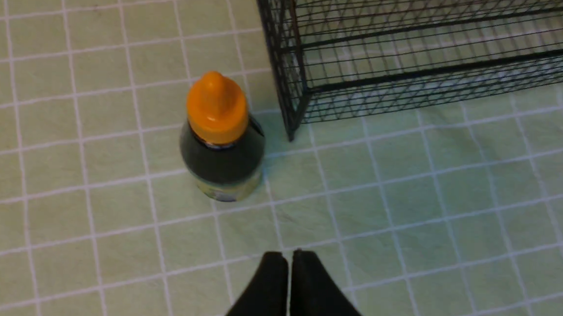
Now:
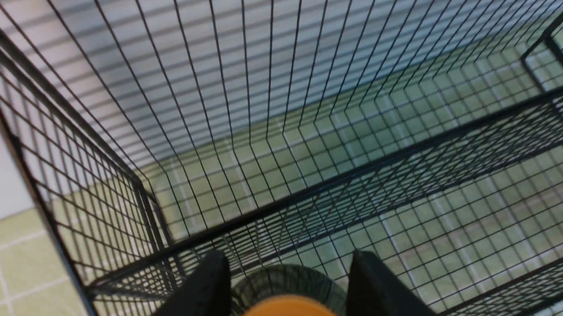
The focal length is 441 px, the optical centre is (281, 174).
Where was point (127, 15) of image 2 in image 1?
out of view
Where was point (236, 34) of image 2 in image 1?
out of view
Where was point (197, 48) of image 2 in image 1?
out of view
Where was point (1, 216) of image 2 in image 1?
out of view
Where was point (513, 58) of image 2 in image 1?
out of view
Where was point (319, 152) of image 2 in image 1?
out of view
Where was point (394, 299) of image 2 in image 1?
on the gripper
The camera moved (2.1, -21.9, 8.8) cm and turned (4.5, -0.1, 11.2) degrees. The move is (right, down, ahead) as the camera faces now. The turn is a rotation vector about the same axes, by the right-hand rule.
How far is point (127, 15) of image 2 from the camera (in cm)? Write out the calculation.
Match in image 1: out of view, so can't triangulate
Depth by eye ~ 19.5 cm
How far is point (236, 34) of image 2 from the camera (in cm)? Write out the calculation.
Match in image 1: out of view, so can't triangulate
Depth by eye ~ 23.7 cm
